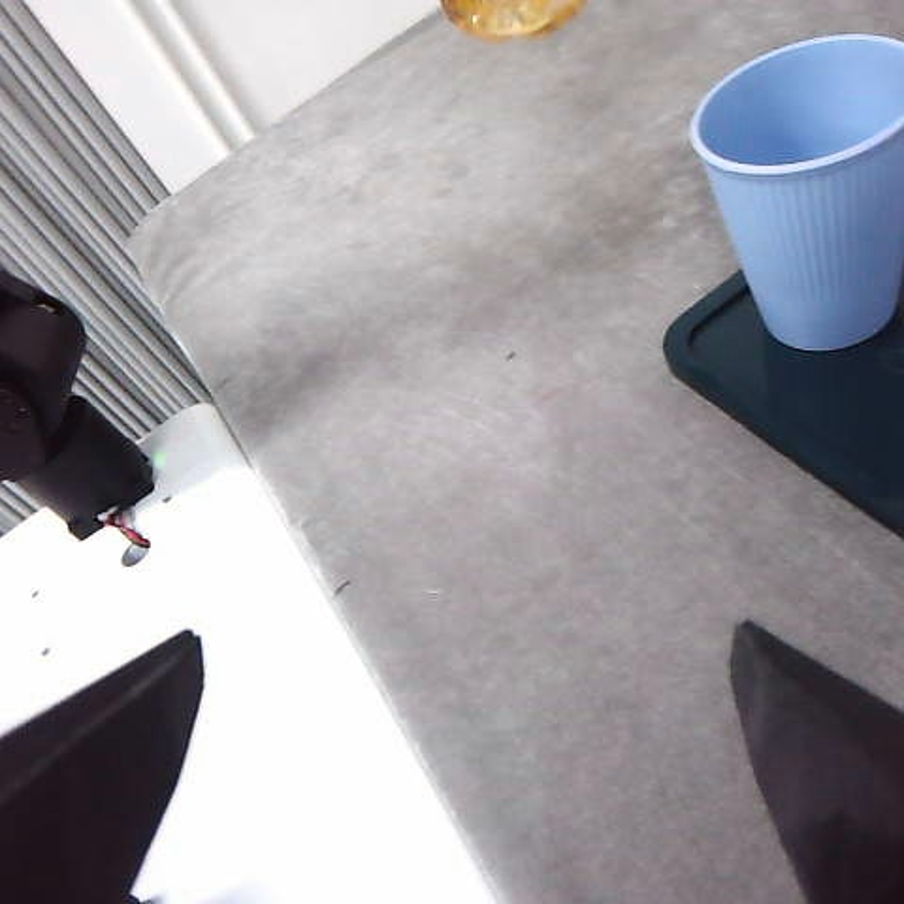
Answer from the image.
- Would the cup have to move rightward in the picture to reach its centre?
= no
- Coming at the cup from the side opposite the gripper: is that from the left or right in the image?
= right
